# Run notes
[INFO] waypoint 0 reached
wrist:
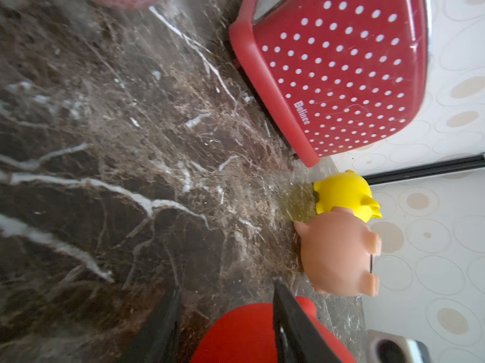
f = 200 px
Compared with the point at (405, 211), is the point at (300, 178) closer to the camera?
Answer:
yes
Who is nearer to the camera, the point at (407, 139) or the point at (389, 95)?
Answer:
point at (389, 95)
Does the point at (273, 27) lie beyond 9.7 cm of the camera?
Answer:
yes
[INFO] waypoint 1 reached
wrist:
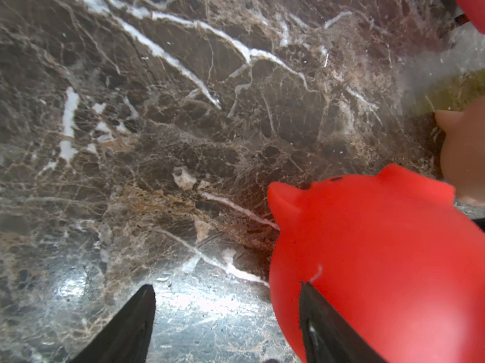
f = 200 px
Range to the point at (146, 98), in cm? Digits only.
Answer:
13
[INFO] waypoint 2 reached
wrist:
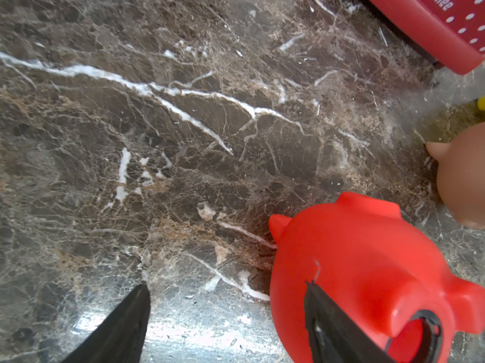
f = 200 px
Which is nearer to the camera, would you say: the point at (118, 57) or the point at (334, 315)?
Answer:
point at (334, 315)
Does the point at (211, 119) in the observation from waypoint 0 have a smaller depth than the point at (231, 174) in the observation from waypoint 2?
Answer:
no
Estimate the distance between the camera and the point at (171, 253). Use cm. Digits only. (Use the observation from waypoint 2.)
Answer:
16
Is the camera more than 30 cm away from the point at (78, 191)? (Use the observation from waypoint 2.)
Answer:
no
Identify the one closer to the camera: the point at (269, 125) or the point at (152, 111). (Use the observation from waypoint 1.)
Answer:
point at (152, 111)
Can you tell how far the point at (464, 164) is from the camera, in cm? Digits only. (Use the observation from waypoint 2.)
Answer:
25
